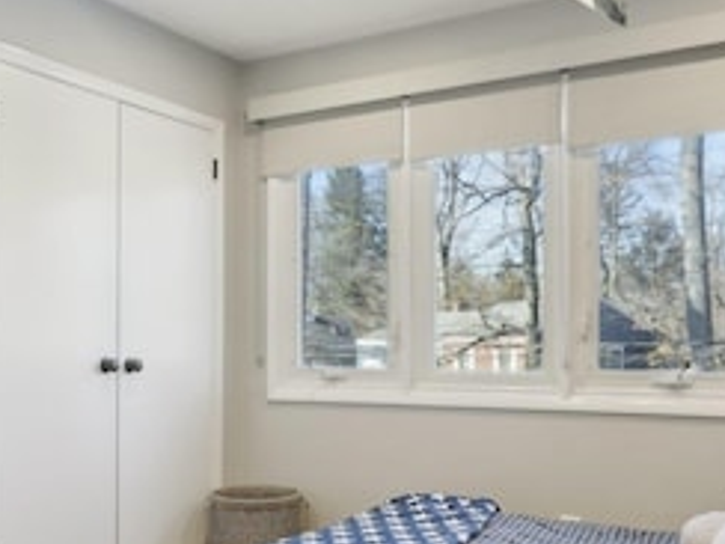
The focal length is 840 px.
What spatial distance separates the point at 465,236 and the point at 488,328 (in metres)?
0.42

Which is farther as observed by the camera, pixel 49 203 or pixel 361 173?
pixel 361 173

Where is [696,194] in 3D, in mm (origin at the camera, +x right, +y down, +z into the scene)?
(1258, -279, 3294)

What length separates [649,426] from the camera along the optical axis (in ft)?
10.6

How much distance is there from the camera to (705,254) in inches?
129

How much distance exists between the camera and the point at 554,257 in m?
3.53

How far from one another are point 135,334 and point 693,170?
92.5 inches

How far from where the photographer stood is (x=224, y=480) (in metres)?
4.10

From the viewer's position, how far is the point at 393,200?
3891mm

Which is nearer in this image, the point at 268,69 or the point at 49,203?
the point at 49,203

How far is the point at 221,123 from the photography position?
13.6ft

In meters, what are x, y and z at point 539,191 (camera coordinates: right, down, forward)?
(0.73, -0.32, 3.59)

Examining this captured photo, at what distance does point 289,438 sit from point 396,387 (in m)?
0.60

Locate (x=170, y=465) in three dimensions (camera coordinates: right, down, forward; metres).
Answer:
(-0.89, 0.90, 3.75)

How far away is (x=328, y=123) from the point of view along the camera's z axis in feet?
13.2

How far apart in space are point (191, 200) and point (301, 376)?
3.27ft

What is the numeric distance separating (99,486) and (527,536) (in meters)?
1.73

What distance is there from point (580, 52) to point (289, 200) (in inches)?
59.8

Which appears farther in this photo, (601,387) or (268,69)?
(268,69)

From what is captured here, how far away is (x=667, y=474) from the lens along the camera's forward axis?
125 inches

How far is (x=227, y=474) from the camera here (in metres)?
4.11
